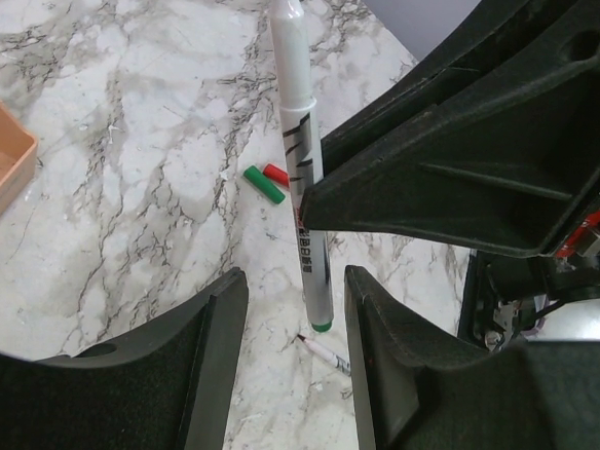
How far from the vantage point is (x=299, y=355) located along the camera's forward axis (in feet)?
1.082

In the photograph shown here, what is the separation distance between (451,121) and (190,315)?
0.264 ft

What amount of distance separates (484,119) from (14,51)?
0.318 meters

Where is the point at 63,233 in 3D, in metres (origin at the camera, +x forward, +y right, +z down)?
(0.264, -0.153, 0.006)

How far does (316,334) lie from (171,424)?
28.5 centimetres

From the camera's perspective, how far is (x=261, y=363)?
1.019ft

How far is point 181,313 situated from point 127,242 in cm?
20.8

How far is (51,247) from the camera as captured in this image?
258mm

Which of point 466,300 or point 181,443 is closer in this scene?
point 181,443

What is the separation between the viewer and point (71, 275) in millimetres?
259

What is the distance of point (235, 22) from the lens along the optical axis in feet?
1.348

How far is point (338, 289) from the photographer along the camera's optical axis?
37.5cm

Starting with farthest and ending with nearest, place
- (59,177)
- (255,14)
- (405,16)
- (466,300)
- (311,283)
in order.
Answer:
(405,16), (466,300), (255,14), (59,177), (311,283)

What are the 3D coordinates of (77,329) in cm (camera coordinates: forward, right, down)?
(25.2, -13.7, 6.5)

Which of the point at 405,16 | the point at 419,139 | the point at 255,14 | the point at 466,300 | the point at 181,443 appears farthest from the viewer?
the point at 405,16

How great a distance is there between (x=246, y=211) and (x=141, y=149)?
9.5 cm

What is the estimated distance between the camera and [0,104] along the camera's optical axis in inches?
8.54

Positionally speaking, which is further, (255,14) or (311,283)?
(255,14)

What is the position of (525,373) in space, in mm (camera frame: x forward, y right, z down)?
(33, 19, 12)

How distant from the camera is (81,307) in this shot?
257 mm

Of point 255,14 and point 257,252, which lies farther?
point 255,14

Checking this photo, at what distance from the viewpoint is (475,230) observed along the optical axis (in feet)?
0.417

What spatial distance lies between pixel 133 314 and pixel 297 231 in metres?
0.194
